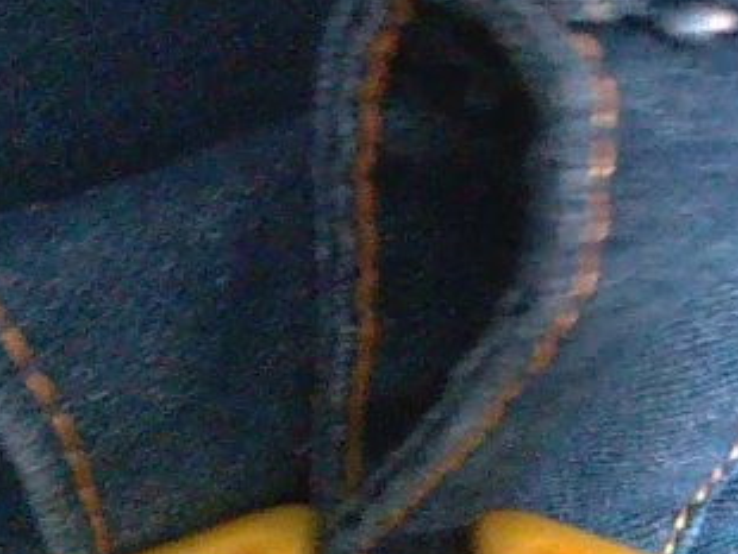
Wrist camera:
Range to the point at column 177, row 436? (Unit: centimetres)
roughly 8 cm

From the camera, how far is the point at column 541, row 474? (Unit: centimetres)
roughly 8 cm

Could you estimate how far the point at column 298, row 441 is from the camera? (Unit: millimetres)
roughly 83 mm

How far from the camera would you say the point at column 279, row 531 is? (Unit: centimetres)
roughly 9 cm

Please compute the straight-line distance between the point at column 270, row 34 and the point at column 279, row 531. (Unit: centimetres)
roughly 5 cm

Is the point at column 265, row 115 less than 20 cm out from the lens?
yes

